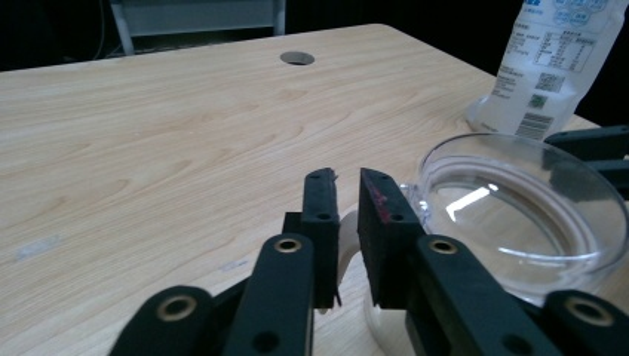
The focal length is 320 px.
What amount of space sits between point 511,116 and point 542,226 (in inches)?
8.71

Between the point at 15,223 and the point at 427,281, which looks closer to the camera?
the point at 427,281

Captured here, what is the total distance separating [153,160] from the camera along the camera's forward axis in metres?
0.273

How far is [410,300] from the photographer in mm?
75

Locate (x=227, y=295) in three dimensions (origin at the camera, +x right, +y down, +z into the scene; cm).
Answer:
(-1.8, 2.4, 6.6)

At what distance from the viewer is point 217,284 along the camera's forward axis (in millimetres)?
199

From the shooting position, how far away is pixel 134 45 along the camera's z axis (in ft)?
4.701

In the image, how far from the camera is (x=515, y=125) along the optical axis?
317mm

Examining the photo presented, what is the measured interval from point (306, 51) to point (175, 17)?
1.236 meters

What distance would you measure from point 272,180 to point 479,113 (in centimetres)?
23.7

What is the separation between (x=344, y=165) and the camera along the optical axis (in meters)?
0.295

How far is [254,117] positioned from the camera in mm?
336

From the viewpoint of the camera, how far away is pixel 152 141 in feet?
0.956

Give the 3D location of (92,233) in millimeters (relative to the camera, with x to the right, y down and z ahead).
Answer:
(-150, 37, 215)

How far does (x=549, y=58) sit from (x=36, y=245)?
421 mm

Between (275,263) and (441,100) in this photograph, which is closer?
(275,263)

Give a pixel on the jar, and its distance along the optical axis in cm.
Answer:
(521, 215), 14.1 cm

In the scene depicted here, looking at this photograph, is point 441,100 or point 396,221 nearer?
point 396,221
